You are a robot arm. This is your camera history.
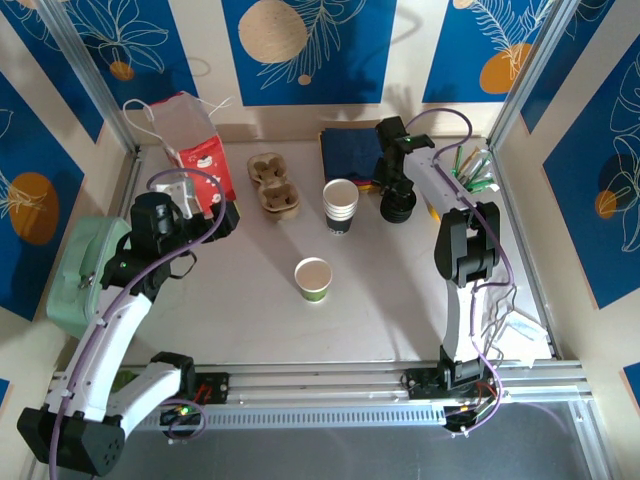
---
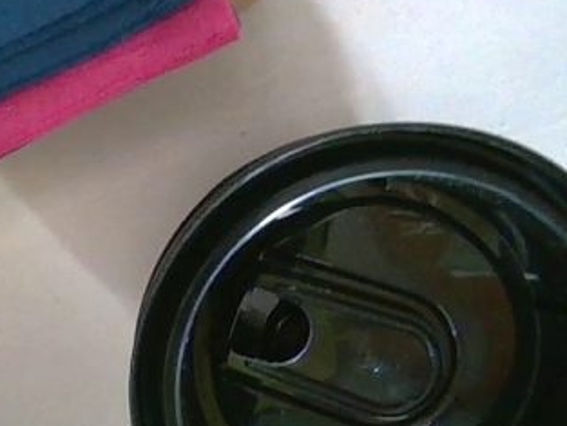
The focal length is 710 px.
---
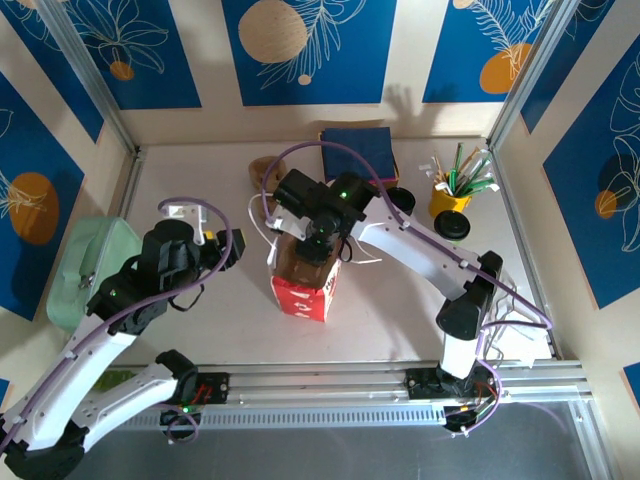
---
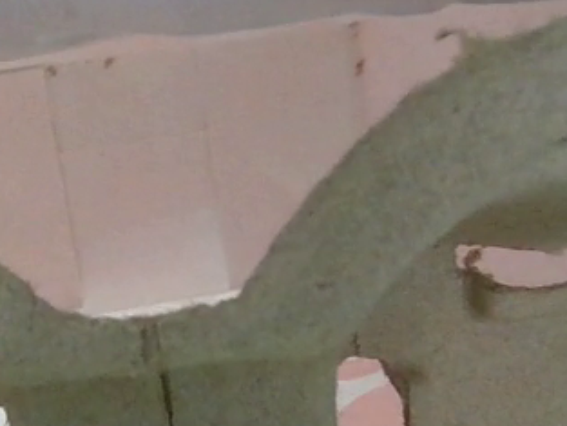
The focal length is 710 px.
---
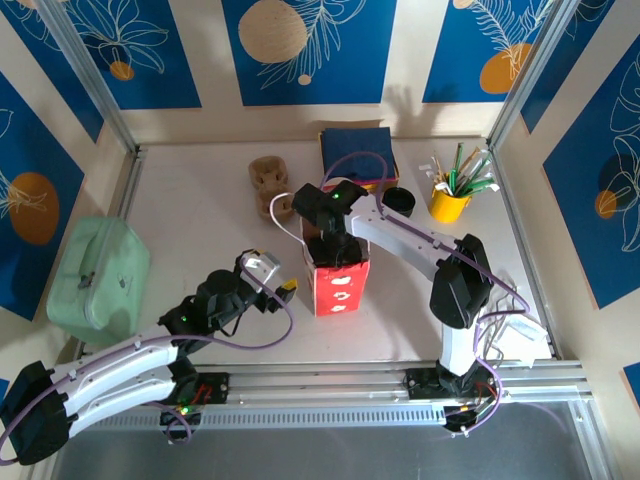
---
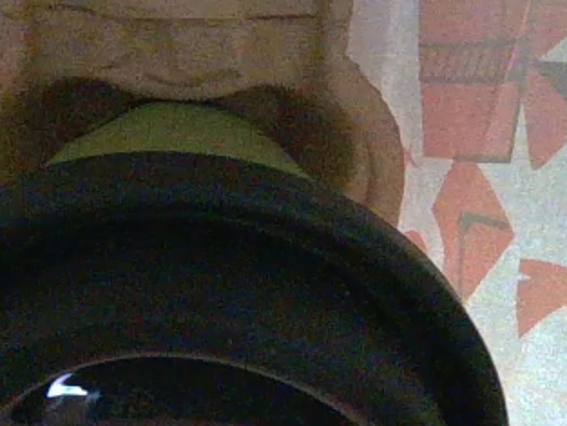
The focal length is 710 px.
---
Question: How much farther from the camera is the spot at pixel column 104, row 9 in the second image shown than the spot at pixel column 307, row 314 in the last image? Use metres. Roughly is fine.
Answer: 0.05 metres

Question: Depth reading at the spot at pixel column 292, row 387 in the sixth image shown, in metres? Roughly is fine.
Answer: 0.07 metres

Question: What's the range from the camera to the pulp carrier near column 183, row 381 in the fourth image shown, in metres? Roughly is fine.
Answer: 0.07 metres

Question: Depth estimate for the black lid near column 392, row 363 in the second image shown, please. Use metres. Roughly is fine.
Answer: 0.14 metres

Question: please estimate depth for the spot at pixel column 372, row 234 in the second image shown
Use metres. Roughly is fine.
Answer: 0.14 metres

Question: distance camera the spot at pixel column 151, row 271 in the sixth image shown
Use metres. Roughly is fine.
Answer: 0.07 metres

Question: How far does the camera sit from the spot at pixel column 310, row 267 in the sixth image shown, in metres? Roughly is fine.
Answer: 0.08 metres

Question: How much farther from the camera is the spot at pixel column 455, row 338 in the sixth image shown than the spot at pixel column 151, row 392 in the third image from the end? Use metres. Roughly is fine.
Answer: 0.02 metres

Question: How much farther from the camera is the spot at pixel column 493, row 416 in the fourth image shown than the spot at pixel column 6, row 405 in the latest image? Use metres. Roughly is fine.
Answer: 0.03 metres

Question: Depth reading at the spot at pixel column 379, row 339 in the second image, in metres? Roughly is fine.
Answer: 0.14 metres

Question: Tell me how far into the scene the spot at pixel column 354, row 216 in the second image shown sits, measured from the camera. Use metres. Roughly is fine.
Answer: 0.14 metres

